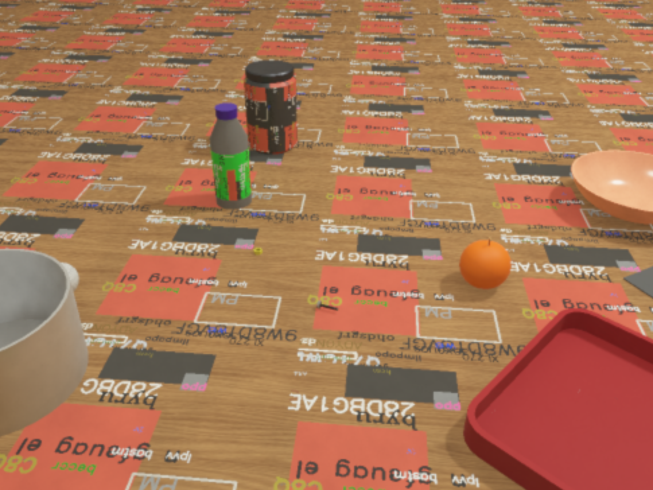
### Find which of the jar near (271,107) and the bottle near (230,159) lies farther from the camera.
the jar

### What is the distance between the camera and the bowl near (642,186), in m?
0.931 metres

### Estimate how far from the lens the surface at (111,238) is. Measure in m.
0.811 metres

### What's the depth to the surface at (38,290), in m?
0.644 metres

